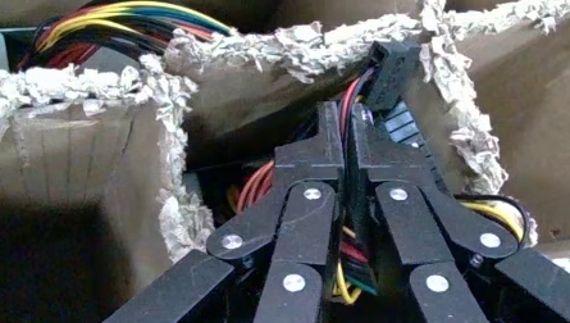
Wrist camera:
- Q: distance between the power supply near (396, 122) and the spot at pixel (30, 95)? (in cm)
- Just about 11.0 centimeters.
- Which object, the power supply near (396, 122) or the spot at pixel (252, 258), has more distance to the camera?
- The power supply near (396, 122) is deeper.
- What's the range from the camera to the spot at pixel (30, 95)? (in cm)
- That's 13.1 centimeters.
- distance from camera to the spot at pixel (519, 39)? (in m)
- 0.211 meters from the camera.
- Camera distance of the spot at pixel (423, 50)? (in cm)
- It's about 17.3 centimeters away.
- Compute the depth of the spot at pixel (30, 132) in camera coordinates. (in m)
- Somewhere near 0.145 meters.
